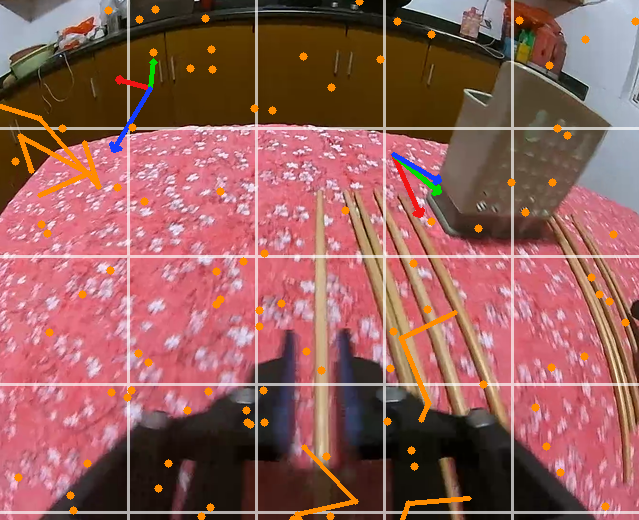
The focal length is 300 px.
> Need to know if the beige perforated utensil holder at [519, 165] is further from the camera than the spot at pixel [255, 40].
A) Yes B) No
B
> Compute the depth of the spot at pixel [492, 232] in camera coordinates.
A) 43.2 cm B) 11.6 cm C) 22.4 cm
C
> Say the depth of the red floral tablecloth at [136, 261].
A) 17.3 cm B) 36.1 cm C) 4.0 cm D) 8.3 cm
A
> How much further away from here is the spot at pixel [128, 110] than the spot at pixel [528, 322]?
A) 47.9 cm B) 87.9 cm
B
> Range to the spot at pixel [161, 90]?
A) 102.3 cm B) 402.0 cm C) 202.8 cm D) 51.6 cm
A
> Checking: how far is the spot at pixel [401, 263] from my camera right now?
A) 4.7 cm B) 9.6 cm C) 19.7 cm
C
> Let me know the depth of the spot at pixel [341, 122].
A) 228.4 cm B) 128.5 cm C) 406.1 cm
B
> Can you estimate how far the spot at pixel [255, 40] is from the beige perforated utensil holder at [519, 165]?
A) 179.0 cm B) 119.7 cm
B
